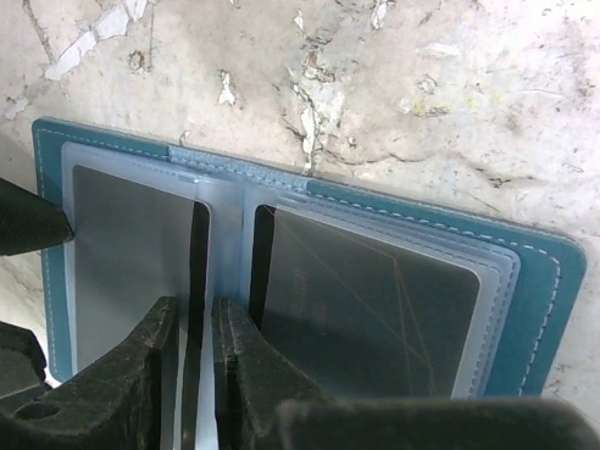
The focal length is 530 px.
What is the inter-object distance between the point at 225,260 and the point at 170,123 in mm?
41

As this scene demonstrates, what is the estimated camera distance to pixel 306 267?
12.8cm

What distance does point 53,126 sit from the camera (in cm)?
16.1

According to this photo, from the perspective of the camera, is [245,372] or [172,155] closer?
[245,372]

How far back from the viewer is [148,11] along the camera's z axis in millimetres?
137

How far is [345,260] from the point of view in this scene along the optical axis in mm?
123

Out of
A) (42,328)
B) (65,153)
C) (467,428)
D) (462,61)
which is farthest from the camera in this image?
(42,328)

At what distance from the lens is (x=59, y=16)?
0.150 m

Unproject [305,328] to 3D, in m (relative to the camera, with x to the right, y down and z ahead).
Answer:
(0.001, 0.026, 0.132)

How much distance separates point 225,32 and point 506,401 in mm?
115

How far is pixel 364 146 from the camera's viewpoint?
0.123 m

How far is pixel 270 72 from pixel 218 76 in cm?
1.5

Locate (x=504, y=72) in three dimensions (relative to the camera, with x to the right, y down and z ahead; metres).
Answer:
(0.038, -0.029, 0.108)

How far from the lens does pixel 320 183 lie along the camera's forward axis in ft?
0.416

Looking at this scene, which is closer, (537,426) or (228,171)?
(537,426)

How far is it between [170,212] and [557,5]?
0.097 meters

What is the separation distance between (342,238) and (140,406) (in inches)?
2.45

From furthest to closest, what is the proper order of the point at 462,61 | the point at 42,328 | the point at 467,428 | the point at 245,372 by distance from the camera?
the point at 42,328 > the point at 462,61 > the point at 245,372 > the point at 467,428

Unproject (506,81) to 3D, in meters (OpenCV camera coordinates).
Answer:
(0.039, -0.027, 0.108)

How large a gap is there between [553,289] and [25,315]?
18.9 centimetres

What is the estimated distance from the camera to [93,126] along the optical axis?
15.6 centimetres

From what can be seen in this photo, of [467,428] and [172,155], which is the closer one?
[467,428]

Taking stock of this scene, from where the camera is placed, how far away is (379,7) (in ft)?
0.372
